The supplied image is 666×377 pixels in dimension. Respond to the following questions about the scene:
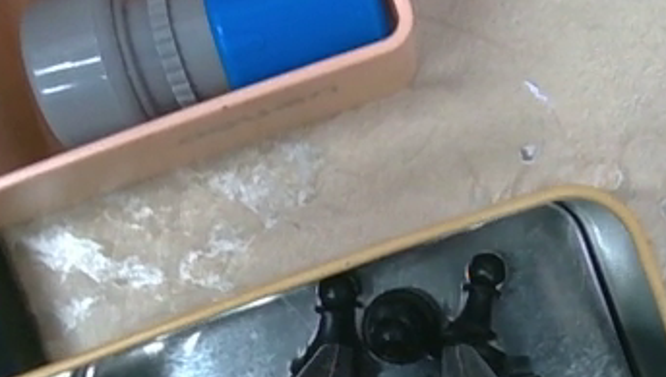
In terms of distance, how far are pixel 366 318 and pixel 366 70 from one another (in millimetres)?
52

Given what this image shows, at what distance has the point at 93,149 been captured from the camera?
0.144 metres

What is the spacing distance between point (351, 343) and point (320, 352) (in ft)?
0.111

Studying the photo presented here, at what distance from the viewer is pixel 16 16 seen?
0.189 metres

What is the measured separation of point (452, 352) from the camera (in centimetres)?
13.8

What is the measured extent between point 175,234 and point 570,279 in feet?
0.278

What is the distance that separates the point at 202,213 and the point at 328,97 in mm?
43

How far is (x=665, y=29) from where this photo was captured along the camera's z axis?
175 mm

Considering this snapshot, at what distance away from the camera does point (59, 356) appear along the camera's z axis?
187 mm

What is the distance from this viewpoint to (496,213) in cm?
12.7

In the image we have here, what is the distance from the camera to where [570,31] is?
0.178 meters

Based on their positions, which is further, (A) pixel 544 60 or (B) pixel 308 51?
(A) pixel 544 60

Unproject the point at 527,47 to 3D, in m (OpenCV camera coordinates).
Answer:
(0.041, -0.030, 0.179)

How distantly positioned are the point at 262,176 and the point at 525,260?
0.193 ft

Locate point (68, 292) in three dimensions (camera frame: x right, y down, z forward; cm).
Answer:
(-5.7, 2.3, 18.8)

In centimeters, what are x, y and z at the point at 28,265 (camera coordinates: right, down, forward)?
(-6.6, 1.7, 18.9)

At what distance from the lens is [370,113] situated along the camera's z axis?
0.596ft

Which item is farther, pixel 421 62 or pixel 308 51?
pixel 421 62

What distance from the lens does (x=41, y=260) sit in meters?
0.189

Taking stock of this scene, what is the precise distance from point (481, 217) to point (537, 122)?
57mm
